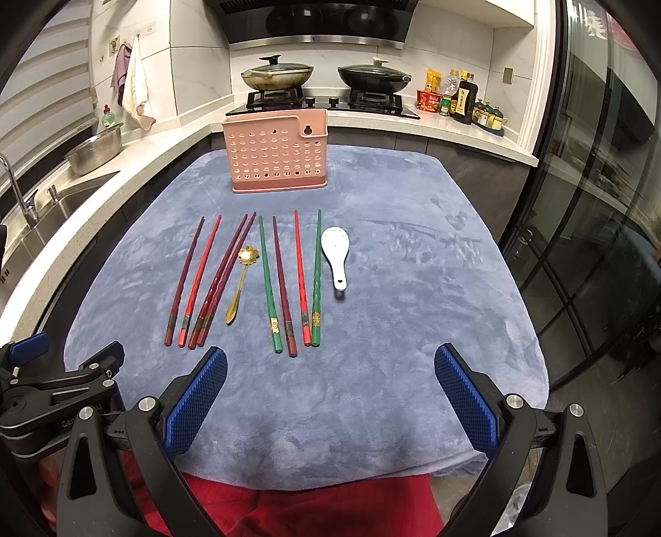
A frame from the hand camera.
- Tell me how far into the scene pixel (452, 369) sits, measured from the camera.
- Pixel (452, 369) sits about 92 millimetres away.
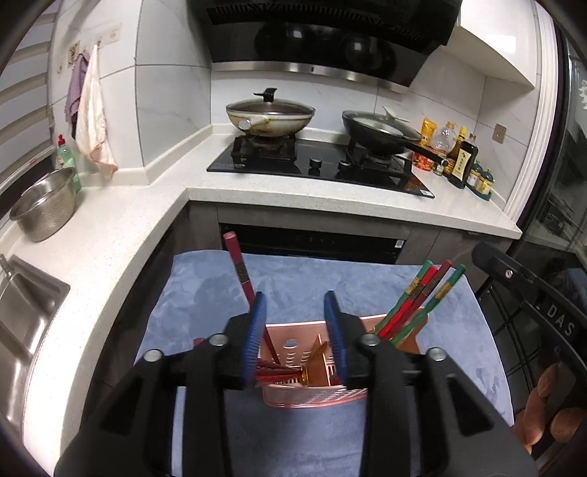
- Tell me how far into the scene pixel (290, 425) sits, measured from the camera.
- Pixel (290, 425) sits about 223 millimetres away.
